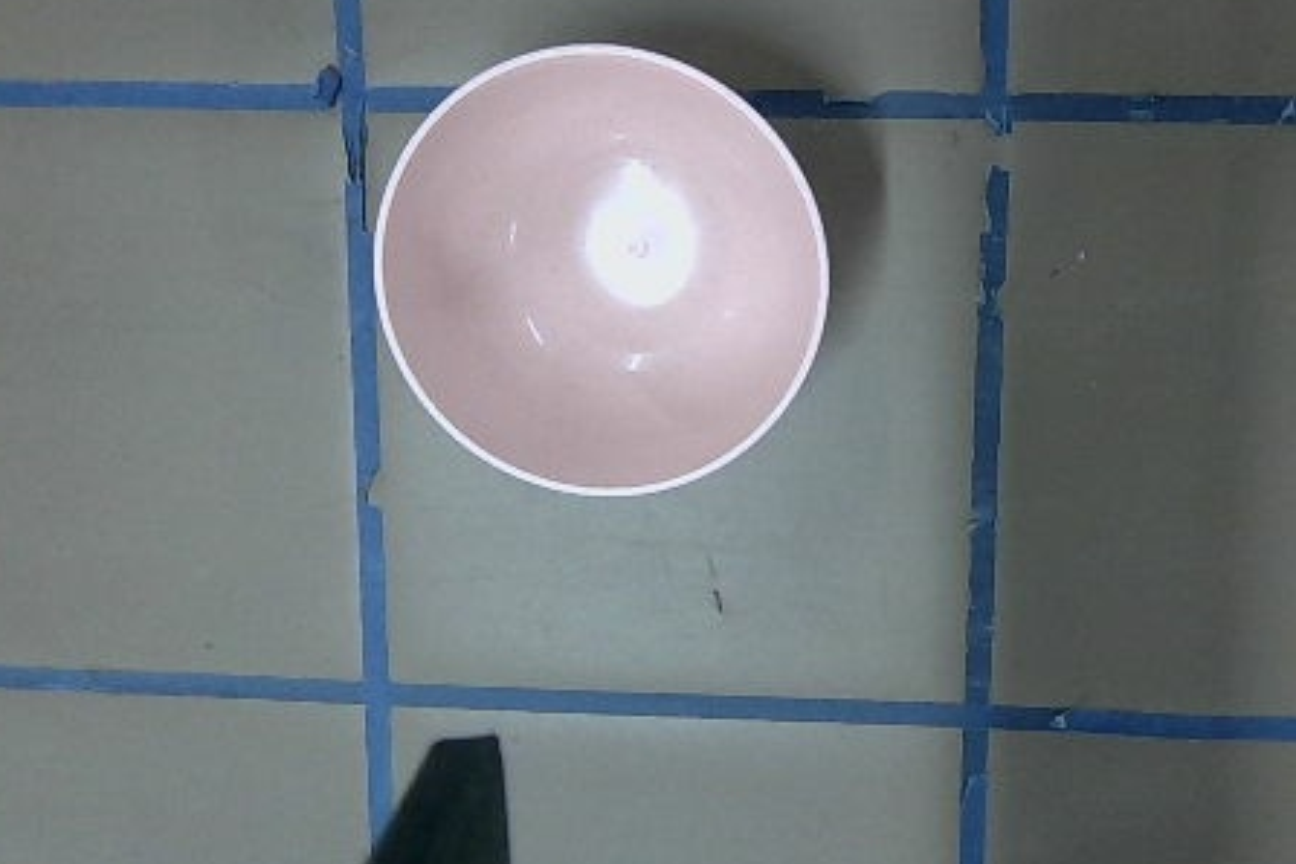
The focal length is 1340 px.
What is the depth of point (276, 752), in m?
0.546
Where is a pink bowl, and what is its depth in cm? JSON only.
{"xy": [604, 268], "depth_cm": 50.0}
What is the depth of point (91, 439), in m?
0.529
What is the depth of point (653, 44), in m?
0.495
